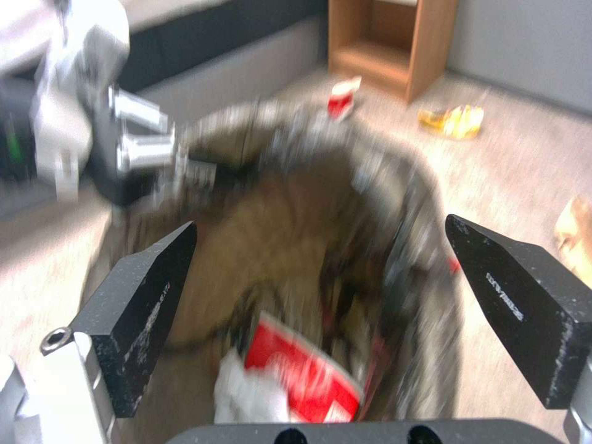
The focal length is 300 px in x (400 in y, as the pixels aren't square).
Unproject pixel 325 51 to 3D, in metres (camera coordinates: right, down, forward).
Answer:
(0.121, -0.563, 1.313)

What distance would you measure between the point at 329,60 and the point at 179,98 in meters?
0.666

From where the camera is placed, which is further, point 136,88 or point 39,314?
point 136,88

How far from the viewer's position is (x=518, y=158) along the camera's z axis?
892mm

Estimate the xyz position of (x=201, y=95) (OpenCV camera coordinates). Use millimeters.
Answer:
(-310, -305, 961)

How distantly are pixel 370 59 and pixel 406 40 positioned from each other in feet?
0.649

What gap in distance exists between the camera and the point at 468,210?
780 millimetres

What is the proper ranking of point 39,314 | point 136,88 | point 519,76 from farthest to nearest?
1. point 519,76
2. point 136,88
3. point 39,314

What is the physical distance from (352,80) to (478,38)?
18.79 inches

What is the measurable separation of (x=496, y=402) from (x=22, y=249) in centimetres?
104.3

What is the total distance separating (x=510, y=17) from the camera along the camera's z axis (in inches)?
40.35

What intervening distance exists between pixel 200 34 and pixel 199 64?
63mm

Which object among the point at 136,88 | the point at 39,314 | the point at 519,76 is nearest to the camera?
the point at 39,314

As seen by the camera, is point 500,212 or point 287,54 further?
point 287,54

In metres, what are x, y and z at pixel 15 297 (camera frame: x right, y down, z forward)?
(-0.626, 0.125, 0.657)

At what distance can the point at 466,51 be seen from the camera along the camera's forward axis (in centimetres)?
116.9

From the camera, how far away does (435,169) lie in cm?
89.3

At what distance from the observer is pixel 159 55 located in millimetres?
817

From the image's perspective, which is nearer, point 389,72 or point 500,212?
point 500,212

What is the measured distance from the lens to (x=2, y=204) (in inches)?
29.08

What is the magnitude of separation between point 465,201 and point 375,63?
2.057 ft

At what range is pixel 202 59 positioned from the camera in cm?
91.4

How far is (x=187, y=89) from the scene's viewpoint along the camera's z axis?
91.7 centimetres
